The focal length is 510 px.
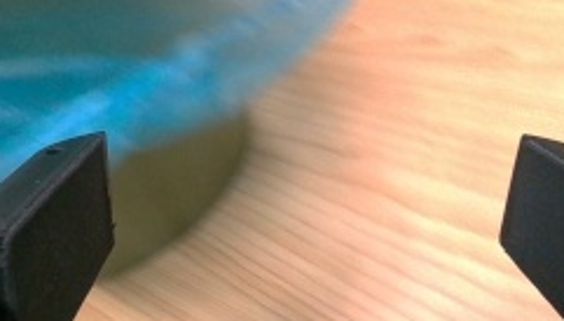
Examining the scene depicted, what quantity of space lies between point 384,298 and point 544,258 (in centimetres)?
10.5

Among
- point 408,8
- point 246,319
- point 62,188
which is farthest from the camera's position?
point 408,8

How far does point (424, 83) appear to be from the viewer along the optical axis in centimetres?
26.5

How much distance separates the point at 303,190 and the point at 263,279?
1.85 inches

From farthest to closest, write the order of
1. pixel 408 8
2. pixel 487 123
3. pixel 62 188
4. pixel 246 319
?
pixel 408 8
pixel 487 123
pixel 246 319
pixel 62 188

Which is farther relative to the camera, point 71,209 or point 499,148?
point 499,148

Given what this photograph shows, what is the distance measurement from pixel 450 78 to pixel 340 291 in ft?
0.427

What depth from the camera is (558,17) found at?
277 millimetres

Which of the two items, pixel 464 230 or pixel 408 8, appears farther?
pixel 408 8

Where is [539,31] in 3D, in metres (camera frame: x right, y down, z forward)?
(0.136, -0.068, 0.273)

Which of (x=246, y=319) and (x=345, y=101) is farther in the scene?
(x=345, y=101)

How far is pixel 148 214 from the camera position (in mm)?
212

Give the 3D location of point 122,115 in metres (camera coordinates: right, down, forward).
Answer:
(-0.049, -0.014, 0.155)

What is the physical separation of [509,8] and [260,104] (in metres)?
0.152

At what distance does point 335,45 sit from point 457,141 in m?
0.103

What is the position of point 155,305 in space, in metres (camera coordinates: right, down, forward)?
(-0.052, 0.060, 0.208)

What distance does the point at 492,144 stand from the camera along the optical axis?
0.748ft

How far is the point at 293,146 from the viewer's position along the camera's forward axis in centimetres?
25.4

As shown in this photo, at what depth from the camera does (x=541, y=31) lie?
0.893 feet

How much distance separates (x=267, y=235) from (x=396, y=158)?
0.225ft

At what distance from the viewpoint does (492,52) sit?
10.61 inches

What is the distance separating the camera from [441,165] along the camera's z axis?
0.744ft

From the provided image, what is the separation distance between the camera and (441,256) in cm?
19.7
